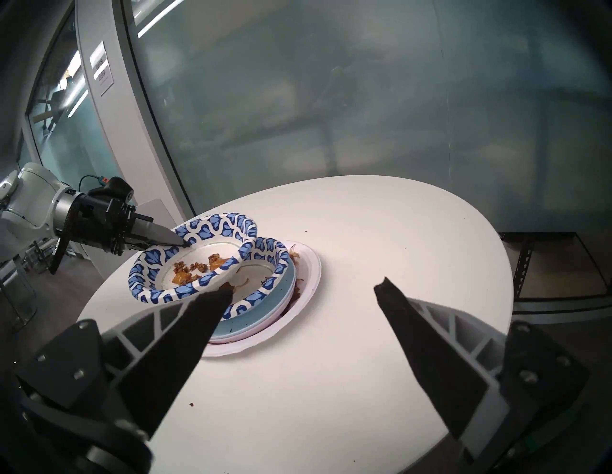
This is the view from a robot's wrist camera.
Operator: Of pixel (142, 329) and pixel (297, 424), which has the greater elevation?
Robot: pixel (142, 329)
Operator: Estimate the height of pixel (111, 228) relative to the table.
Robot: 17.1 centimetres
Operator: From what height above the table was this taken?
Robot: 23.2 centimetres
